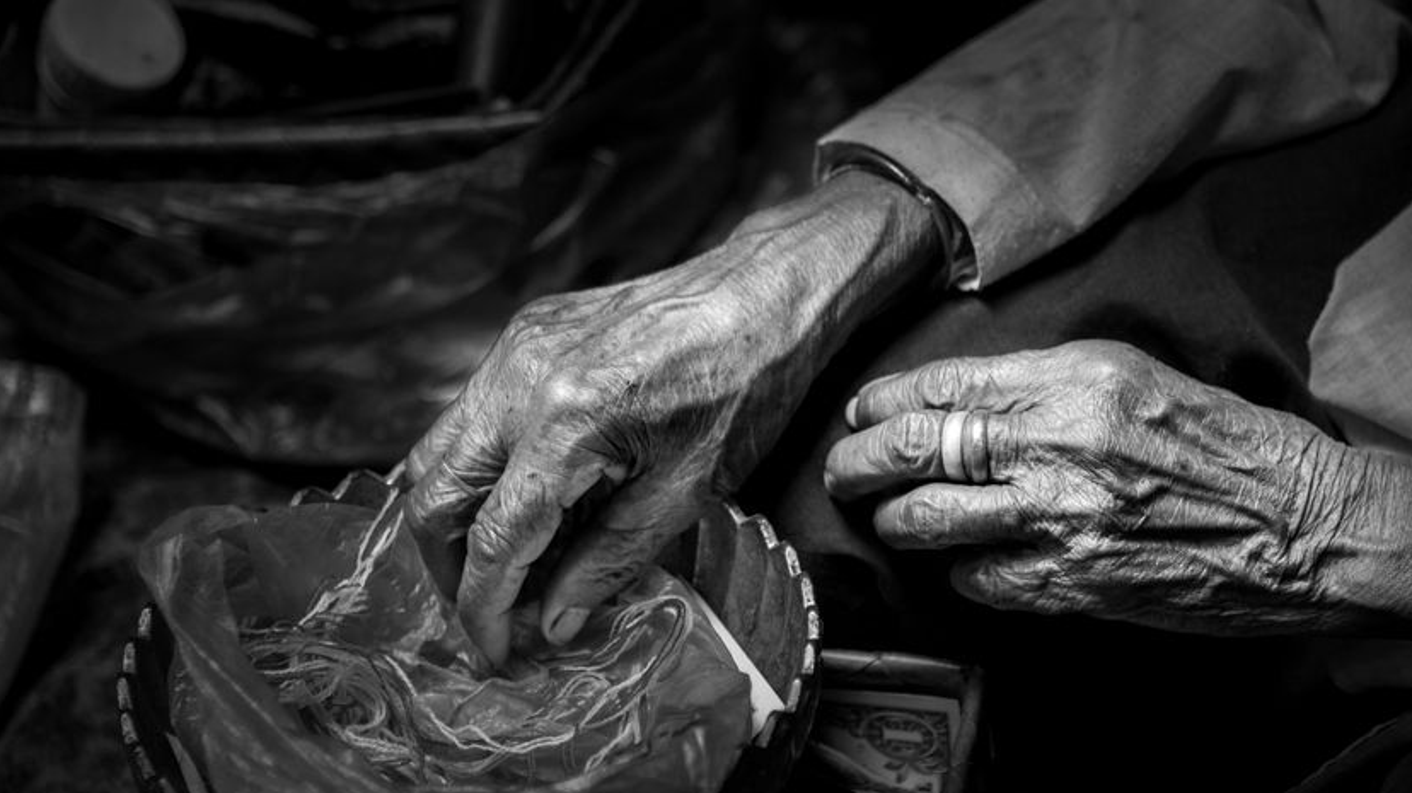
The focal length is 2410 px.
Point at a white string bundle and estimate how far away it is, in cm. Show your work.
Position in the image: (435, 739)
Endpoints: (251, 660), (640, 701)
Span in the image = sqrt((640 - 251)^2 + (701 - 660)^2) = 391 px
True span ≈ 12.1 cm
Distance = focal length * true span / span in the image = 2410 * 12.1 / 391 = 74.6 cm
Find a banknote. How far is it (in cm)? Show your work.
Position in the image: (887, 742)
Endpoints: (814, 723), (952, 758)
Span in the image = sqrt((952 - 814)^2 + (758 - 723)^2) = 142 px
True span ≈ 4.7 cm
Distance = focal length * true span / span in the image = 2410 * 4.7 / 142 = 79.8 cm
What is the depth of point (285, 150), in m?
0.98
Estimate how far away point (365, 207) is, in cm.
98.8
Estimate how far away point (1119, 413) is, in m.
0.72
